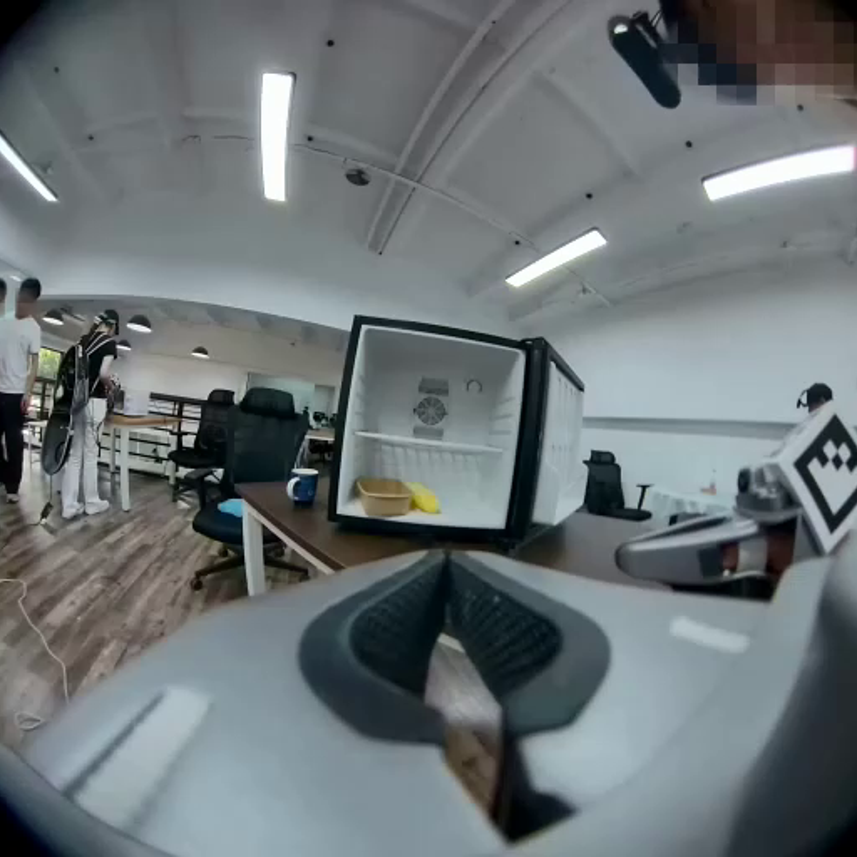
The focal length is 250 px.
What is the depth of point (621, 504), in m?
2.68
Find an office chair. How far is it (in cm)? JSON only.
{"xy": [261, 462], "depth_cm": 135.7}
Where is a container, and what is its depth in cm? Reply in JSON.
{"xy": [385, 497], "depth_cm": 52.1}
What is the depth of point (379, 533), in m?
0.55
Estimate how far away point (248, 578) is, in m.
0.69
